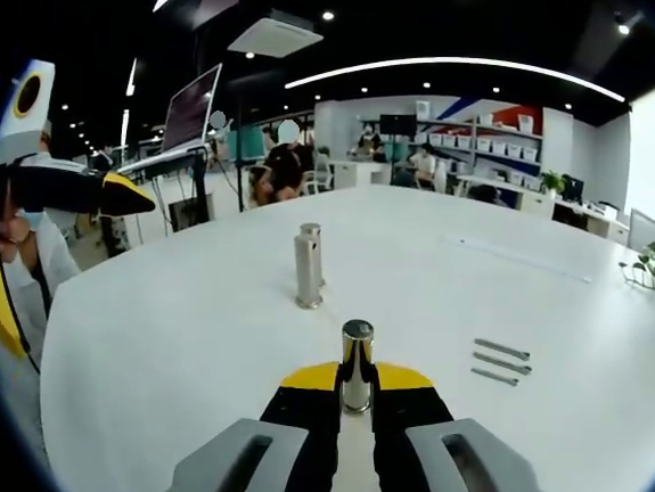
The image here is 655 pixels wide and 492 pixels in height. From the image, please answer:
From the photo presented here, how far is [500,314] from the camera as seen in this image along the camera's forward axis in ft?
0.602

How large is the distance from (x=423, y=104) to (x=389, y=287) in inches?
224.51

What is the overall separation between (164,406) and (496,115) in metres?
5.877

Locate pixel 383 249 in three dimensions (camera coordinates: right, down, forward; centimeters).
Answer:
(7.9, 0.5, 33.6)

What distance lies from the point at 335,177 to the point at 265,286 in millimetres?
3566

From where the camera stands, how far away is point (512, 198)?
10.171ft

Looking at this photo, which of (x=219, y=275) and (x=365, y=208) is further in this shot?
(x=365, y=208)

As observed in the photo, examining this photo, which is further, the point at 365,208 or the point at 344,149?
the point at 344,149

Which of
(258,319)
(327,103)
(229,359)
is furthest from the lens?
(327,103)

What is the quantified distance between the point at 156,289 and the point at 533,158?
5.534 m

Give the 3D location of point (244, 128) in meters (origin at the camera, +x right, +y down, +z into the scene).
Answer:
(-0.638, -0.892, 1.597)

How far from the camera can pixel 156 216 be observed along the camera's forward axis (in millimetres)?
1452

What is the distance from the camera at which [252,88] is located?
1518 millimetres

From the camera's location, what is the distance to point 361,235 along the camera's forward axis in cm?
39.8

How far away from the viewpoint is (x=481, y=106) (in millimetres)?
3820

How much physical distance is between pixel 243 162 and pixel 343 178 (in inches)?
82.03

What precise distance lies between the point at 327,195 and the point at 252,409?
27.43 inches

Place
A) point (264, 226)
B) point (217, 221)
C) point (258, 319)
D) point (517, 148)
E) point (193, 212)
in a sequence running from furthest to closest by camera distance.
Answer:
point (517, 148), point (193, 212), point (217, 221), point (264, 226), point (258, 319)

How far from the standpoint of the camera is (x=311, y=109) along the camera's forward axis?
547.5 centimetres

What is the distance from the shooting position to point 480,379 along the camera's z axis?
0.121 m

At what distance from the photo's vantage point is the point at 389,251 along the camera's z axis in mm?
333

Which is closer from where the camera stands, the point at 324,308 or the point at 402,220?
the point at 324,308

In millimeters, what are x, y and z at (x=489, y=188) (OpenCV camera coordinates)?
(2520, -943, 3111)
